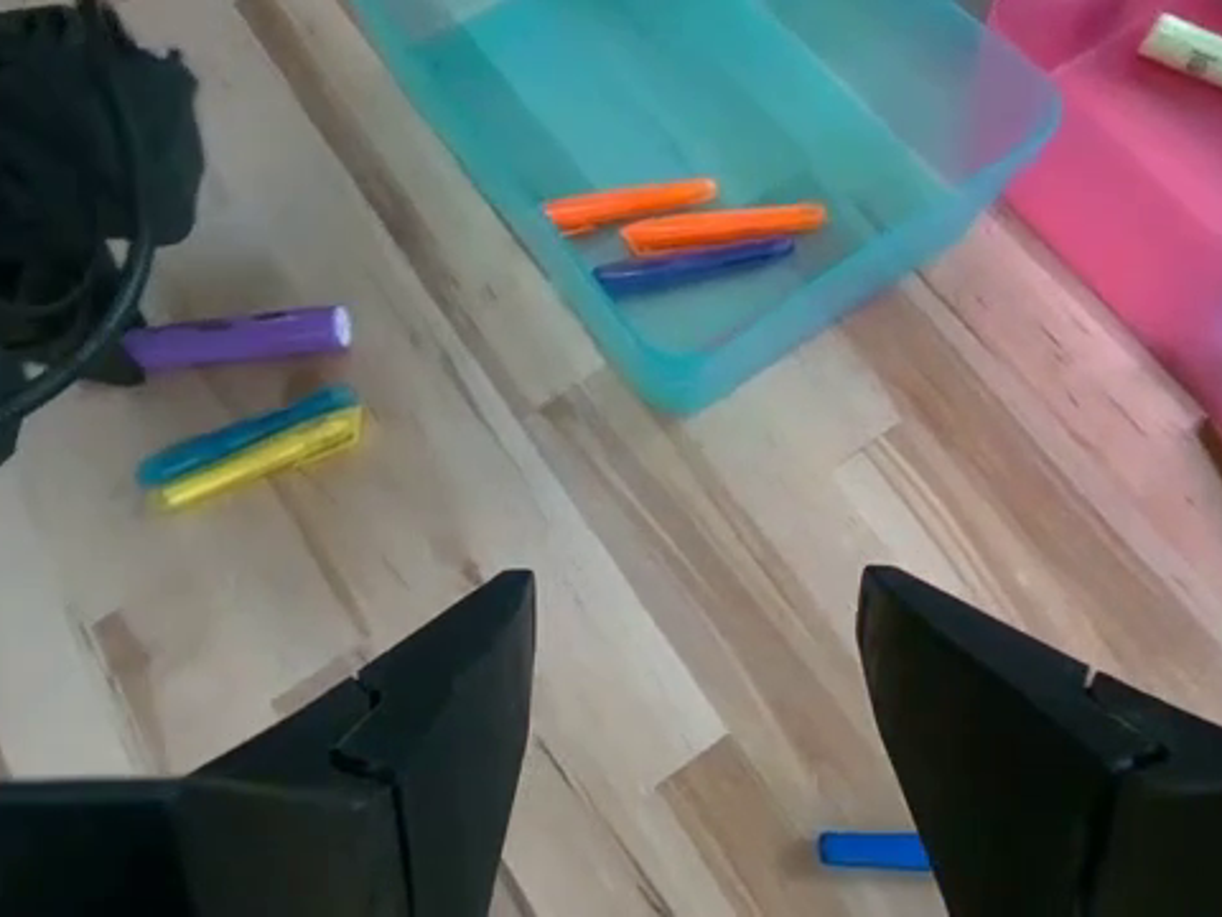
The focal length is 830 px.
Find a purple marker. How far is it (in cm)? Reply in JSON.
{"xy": [271, 334], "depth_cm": 32.0}
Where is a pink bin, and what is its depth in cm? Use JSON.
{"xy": [1131, 225], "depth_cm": 30.9}
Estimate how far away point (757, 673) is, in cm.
29.6
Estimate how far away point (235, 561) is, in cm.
31.3
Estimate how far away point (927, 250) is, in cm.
32.8
